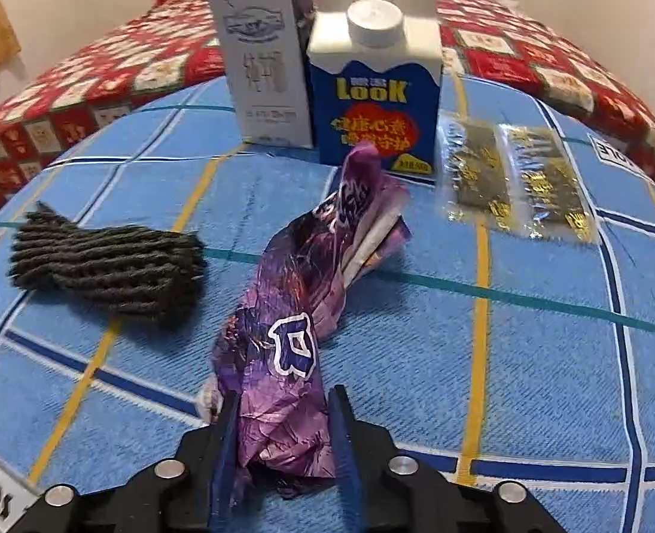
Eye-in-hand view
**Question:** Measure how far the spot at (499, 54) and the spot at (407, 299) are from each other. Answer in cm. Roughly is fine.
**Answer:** 46 cm

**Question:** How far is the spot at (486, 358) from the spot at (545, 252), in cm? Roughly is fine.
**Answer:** 8 cm

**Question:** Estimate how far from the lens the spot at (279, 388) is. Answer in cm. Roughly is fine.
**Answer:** 11 cm

